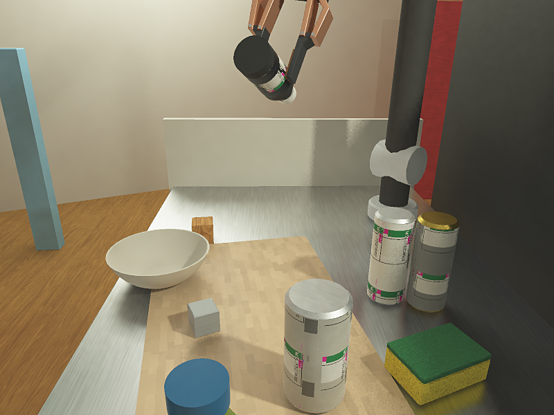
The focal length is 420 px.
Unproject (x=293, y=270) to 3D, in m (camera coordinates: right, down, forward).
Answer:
(0.027, 0.103, 0.681)

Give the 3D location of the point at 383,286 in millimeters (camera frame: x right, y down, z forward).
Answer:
(149, 110, 582)

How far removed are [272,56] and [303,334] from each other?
1.047 feet

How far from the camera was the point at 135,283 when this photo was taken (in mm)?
591

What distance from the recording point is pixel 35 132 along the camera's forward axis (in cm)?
208.0

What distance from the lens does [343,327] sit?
388mm

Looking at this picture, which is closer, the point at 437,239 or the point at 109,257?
the point at 437,239

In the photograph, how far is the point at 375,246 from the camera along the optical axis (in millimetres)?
574

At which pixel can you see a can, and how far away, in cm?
(390, 254), 56.2 cm

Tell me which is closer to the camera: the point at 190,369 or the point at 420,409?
the point at 190,369

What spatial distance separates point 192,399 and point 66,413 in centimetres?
31.9

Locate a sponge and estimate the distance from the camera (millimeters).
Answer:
[436, 362], 440 millimeters

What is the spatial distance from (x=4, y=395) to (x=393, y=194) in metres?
1.415

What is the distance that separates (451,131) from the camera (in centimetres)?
100.0

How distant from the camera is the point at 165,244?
0.710 meters

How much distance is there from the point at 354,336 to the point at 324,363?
0.488ft

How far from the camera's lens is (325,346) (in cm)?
38.6

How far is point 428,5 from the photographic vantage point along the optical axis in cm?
71.6
